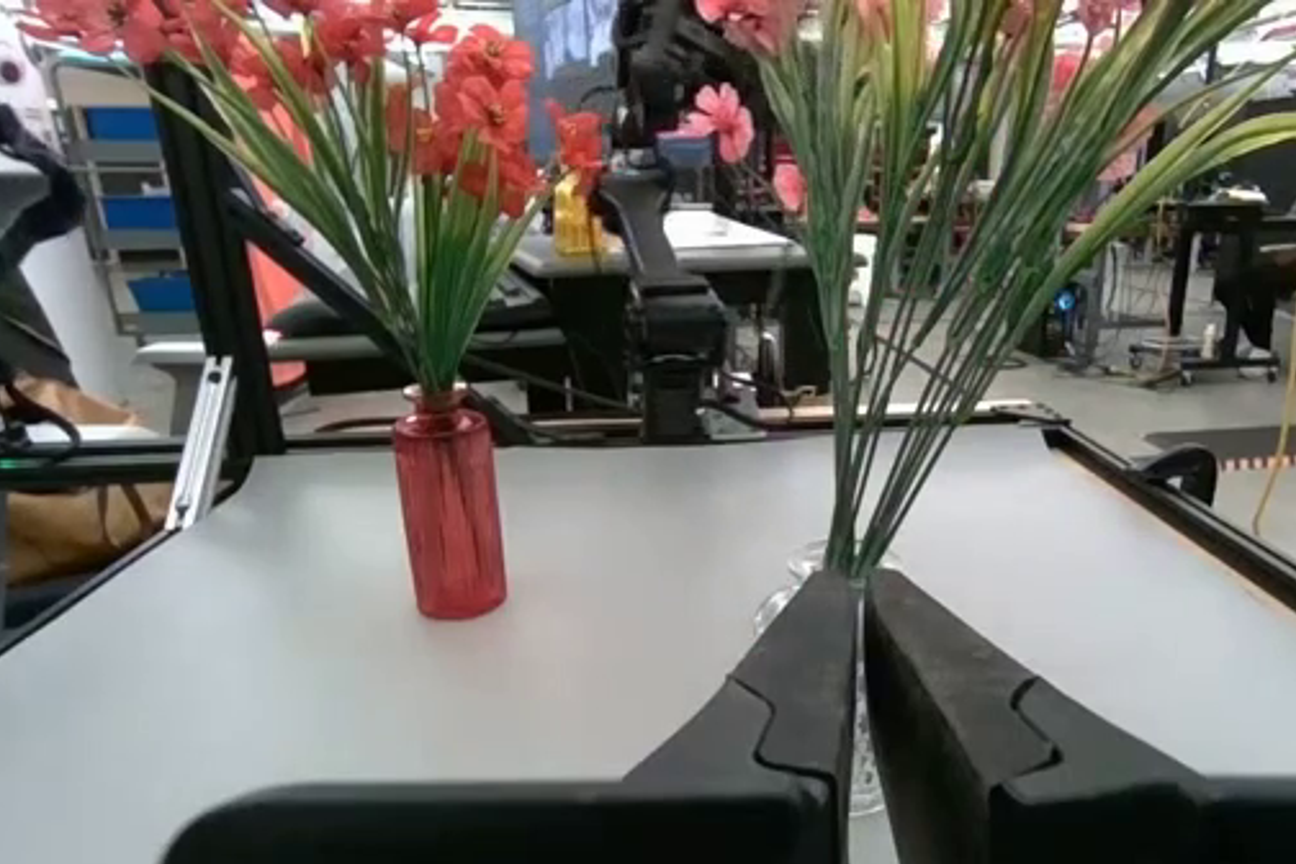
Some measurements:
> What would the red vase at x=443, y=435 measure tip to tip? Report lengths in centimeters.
12.8 cm
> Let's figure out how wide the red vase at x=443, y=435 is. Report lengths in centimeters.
5.1 cm
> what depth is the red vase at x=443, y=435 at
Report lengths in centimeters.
47.2 cm
